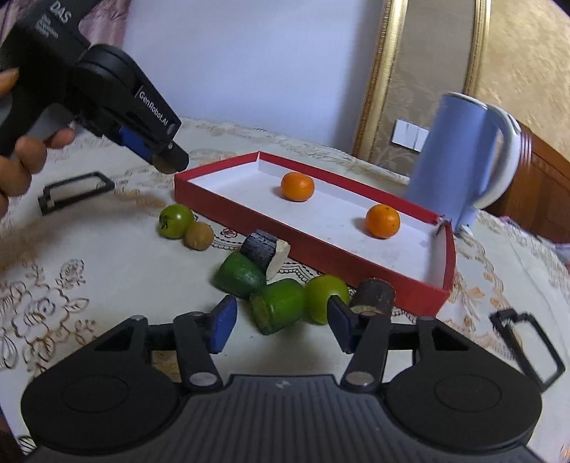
(1) Tell me if the green round fruit seen at 323,286 is up or down from the tray seen at 236,192 in this photo.
Solution: down
(2) In this wrist-camera shot, is the green round fruit seen at 323,286 to the right or the left of the tray seen at 236,192?
Solution: right
(3) With respect to the image's vertical axis, is the green chunk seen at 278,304 displaced down or up from the blue kettle?
Solution: down
(4) With an aperture of 0.064 m, is the gripper wide enough for the green chunk? Yes or no?
Solution: yes
(5) The blue kettle is fixed in place; which horizontal direction should the green round fruit seen at 323,286 be shifted to reach it?
Solution: right
(6) Answer farther or closer: relative to the camera, which way must the blue kettle move to reach the green round fruit seen at 323,286?
Solution: closer
